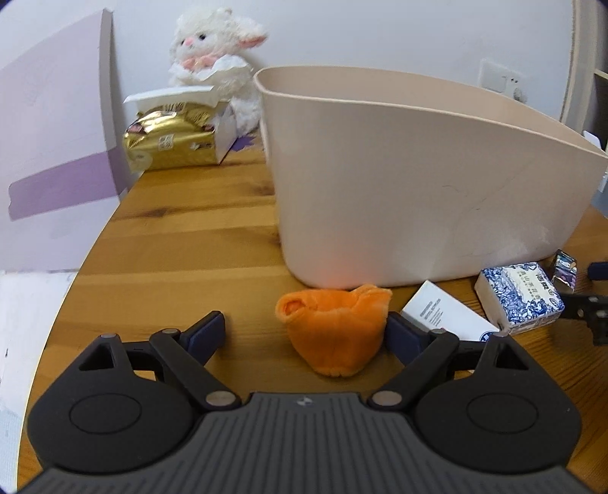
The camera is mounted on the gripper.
<question>How far would I have to move to get from the table at (182,243) to the orange plush at (334,330) in a straight line? Measure in inches. Reply in plain English.</question>
<answer>Approximately 6.0 inches.</answer>
<question>How far would I have to move to get from pixel (490,129) to the bin at (418,182) in a straight line? Measure in inches. Reply in plain English.</question>
<answer>Approximately 1.7 inches.</answer>
<question>How far would I have to move to get from pixel (430,123) to pixel (104,248) in a straight line? Measure in inches. Reply in plain English.</question>
<answer>Approximately 10.5 inches.</answer>
